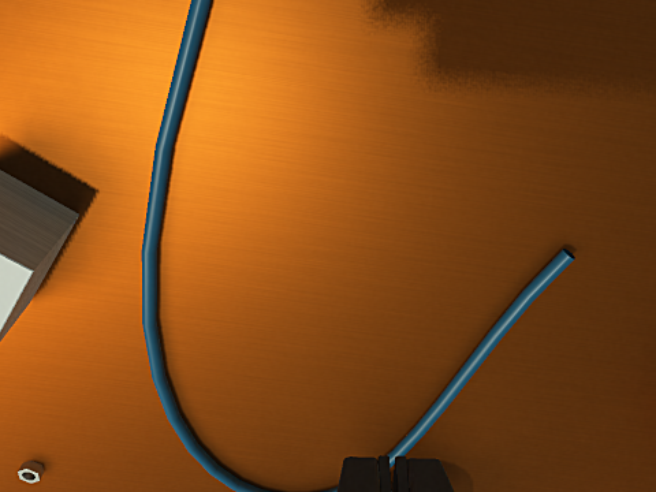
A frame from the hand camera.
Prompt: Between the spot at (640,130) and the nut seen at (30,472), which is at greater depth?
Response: the nut seen at (30,472)

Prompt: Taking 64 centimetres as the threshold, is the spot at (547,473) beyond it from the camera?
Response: no

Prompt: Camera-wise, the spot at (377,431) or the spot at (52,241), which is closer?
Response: the spot at (52,241)

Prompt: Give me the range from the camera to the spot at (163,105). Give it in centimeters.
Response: around 19.7 centimetres

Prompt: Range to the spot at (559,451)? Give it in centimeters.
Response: around 27.5 centimetres

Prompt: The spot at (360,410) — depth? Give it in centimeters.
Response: around 26.7 centimetres

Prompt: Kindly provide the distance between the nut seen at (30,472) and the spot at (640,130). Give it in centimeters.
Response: around 30.0 centimetres

